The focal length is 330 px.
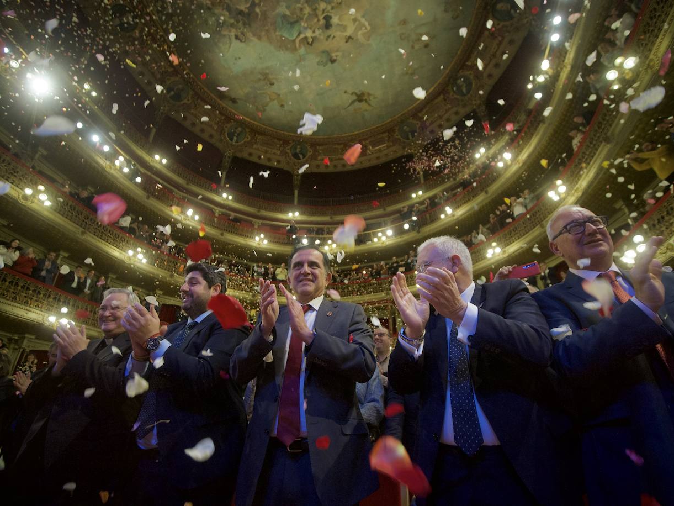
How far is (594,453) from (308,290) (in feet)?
5.08

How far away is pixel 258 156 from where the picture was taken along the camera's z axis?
18.9 metres

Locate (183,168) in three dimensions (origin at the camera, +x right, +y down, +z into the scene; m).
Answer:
(-7.54, -4.13, 16.33)

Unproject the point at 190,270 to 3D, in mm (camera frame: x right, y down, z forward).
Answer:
(-1147, 139, 2598)

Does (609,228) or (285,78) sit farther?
(285,78)

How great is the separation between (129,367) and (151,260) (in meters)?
12.1

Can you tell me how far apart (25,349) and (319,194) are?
557 inches

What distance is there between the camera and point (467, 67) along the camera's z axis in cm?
1533

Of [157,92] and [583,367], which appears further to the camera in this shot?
[157,92]

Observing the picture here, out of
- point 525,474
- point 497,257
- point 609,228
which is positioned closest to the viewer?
point 525,474

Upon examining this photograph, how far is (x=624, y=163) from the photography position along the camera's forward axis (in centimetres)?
814

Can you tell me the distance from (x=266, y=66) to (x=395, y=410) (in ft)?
52.0

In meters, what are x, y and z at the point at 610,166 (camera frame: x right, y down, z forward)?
(6.76, -2.14, 8.31)

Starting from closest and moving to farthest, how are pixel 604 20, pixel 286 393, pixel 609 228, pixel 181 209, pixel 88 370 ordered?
pixel 286 393
pixel 88 370
pixel 604 20
pixel 609 228
pixel 181 209

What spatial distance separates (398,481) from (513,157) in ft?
43.3

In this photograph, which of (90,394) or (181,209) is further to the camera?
(181,209)

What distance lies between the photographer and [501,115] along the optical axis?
48.8 ft

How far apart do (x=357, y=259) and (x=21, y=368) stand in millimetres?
13392

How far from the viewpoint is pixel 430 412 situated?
1.51 meters

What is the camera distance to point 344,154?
19.4 meters

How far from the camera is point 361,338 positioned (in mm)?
1890

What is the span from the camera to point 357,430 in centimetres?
165

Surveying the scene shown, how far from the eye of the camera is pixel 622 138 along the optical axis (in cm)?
769
